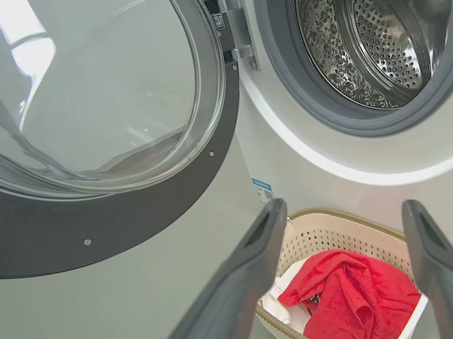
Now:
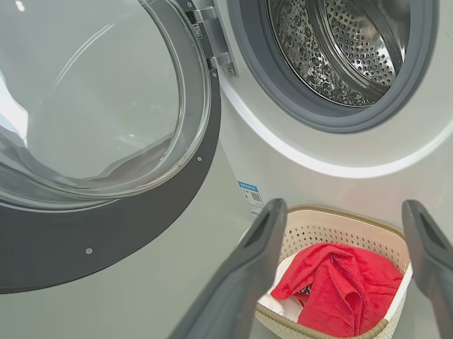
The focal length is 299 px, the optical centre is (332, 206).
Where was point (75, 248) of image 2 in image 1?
[73, 239]
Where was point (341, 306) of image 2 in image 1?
[351, 319]
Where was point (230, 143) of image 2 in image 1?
[246, 139]
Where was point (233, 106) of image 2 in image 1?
[252, 101]
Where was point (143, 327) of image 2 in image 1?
[145, 323]
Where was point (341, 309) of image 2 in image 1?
[351, 323]
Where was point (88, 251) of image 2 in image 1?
[86, 242]
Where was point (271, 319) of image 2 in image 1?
[276, 328]
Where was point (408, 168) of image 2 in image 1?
[434, 179]
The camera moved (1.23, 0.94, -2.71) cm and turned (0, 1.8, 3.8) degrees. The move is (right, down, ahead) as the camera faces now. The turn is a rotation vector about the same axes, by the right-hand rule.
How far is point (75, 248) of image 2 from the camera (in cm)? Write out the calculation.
In image 1: (73, 239)
Lens distortion: too large to triangulate
Estimated depth ≈ 34.5 cm
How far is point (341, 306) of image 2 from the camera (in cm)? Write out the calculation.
In image 1: (351, 319)
Lens distortion: small
Corrected for the turn = (351, 319) rotated by (0, -1.8, -3.8) degrees = (349, 318)
Parallax in y = 318 - 306 = 12 px
Pixels from centre = 318 - 206 = 112 px
Depth = (focal length * move down - pixels from centre * move ahead) / parallax = (299 * 0.94 - 112 * (-2.71)) / 12 = (281.06 - (-303.52)) / 12 = 584.58 / 12 = 48.7 cm
